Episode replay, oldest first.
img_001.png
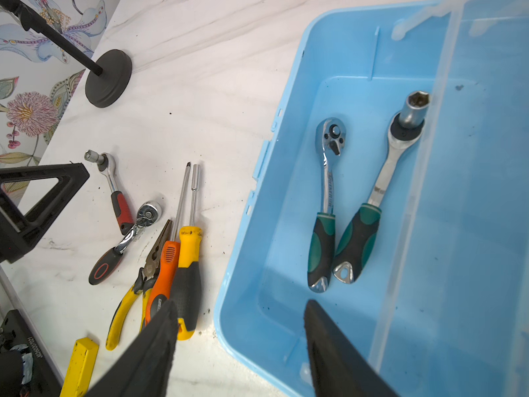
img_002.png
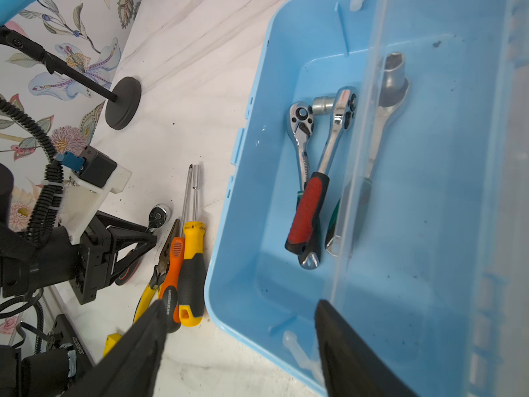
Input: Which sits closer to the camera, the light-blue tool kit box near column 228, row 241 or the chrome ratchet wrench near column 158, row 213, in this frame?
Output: the light-blue tool kit box
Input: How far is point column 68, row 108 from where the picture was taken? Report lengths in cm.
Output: 49.3 cm
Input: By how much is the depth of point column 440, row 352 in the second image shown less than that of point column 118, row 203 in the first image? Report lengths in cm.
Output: 13.2 cm
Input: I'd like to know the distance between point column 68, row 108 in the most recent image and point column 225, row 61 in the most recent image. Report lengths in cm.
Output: 46.5 cm
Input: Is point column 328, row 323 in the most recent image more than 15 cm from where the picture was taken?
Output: no
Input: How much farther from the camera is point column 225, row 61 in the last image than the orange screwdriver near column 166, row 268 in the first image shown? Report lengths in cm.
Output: 8.0 cm
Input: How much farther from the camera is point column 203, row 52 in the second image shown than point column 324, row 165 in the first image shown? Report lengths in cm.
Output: 13.4 cm
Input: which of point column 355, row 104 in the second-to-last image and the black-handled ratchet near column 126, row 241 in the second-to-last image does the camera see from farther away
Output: the black-handled ratchet near column 126, row 241 in the second-to-last image
